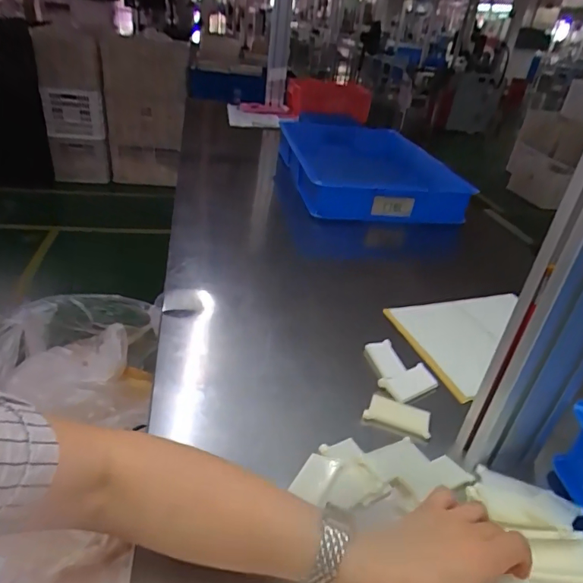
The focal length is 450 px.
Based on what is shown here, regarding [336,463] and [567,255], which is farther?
[336,463]

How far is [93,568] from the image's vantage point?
78.3 centimetres

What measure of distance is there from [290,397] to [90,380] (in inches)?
18.84

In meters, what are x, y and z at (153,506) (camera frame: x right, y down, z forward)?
(-0.100, 0.156, 0.329)

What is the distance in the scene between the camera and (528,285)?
40.4cm

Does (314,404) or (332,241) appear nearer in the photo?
(314,404)

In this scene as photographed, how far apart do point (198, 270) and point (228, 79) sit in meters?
2.159

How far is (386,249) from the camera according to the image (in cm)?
108.0

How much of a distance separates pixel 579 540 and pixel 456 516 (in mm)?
120

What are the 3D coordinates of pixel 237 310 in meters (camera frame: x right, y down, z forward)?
(-0.082, 0.029, 0.688)

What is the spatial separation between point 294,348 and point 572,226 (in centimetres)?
36.8

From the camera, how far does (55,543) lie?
2.487 ft

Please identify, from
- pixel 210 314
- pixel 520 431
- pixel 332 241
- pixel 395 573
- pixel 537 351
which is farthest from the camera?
pixel 332 241

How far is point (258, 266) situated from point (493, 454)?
0.934 meters

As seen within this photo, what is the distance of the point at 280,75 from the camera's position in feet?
6.232

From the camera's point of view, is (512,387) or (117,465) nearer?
(117,465)

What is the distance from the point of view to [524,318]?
419 millimetres

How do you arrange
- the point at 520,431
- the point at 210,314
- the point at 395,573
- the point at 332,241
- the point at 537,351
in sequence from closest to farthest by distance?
the point at 395,573, the point at 537,351, the point at 520,431, the point at 210,314, the point at 332,241

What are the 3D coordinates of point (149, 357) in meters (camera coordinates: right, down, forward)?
(-0.357, 0.165, 1.139)

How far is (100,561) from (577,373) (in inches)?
31.77

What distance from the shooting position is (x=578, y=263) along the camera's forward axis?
36.8cm

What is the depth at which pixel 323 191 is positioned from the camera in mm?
1015

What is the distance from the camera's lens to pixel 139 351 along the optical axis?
1.137 m
